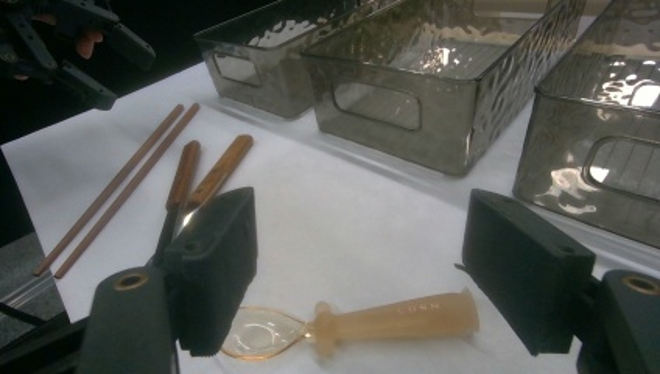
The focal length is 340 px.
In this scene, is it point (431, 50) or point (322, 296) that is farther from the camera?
point (431, 50)

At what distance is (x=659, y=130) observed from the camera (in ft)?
0.489

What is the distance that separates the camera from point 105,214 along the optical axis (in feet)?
0.925

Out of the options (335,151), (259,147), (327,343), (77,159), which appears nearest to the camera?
(327,343)

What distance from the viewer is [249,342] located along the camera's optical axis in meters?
0.182

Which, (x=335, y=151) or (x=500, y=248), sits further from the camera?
(x=335, y=151)

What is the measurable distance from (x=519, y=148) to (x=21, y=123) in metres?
1.125

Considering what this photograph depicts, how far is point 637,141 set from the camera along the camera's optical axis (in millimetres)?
156

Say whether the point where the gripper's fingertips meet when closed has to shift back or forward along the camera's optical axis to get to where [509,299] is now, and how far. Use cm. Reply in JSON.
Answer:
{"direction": "back", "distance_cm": 3.1}

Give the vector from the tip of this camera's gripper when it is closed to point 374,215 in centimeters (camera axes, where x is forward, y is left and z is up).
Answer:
(12.4, -2.2, -1.4)

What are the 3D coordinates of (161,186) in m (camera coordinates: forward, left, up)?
(0.306, 0.153, 0.001)

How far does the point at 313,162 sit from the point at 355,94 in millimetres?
68

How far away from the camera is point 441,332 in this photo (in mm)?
160

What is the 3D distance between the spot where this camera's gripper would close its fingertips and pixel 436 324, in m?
0.085

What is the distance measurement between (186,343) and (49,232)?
29.3cm

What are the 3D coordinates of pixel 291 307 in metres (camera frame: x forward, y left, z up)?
(0.193, 0.021, -0.069)

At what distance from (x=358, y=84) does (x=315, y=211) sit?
0.102 m

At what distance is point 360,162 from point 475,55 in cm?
23.3

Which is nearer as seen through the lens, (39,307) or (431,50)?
(431,50)

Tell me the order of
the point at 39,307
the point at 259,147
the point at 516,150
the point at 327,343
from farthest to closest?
the point at 39,307 → the point at 259,147 → the point at 516,150 → the point at 327,343

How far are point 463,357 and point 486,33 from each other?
15.69 inches

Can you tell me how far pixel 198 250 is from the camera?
6.8cm

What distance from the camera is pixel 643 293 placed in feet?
0.196

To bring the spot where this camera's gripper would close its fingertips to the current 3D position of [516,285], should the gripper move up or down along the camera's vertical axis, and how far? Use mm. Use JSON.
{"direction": "down", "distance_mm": 17}

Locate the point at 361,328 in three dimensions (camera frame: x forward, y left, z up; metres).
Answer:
(0.166, -0.016, -0.069)

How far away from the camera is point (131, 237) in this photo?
26.0 centimetres

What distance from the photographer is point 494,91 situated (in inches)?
8.95
